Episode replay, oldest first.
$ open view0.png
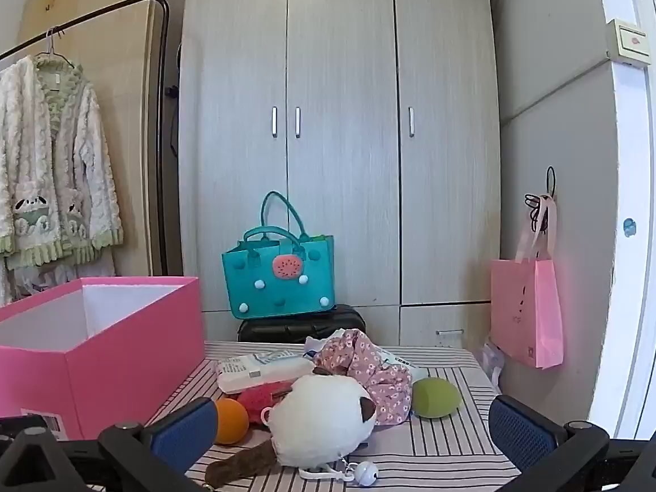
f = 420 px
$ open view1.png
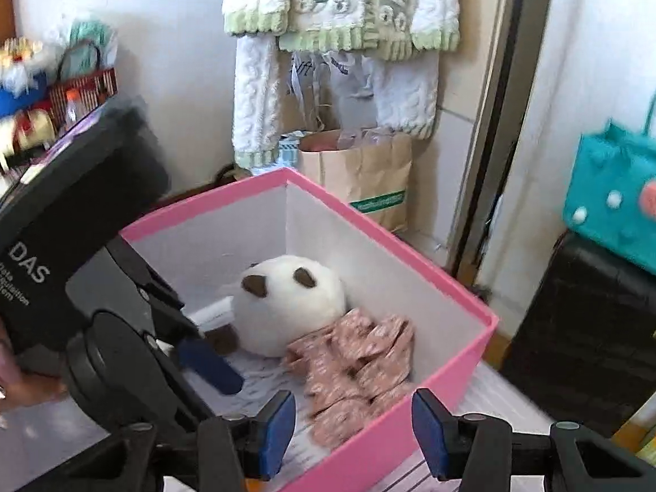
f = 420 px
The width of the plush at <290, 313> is 0.083 metres.
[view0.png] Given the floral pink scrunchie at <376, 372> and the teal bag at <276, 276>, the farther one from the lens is the teal bag.
